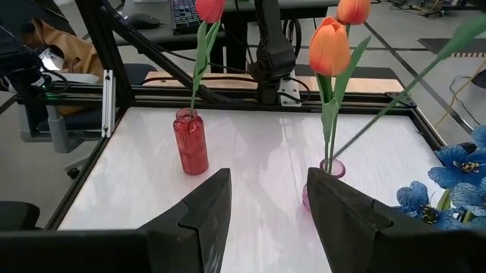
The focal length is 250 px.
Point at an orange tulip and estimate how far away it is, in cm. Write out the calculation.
Location: (329, 55)
Edges: (329, 17), (329, 75)
Size in pixels = 75 - 17 = 58 px
Physical size ≈ 4.6 cm
Depth = focal length × physical size / size in pixels = 250 × 4.6 / 58 = 19.8 cm
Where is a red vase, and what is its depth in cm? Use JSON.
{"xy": [187, 125], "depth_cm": 41.1}
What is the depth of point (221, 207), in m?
0.081
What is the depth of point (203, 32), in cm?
29.9
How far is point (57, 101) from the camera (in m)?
0.624
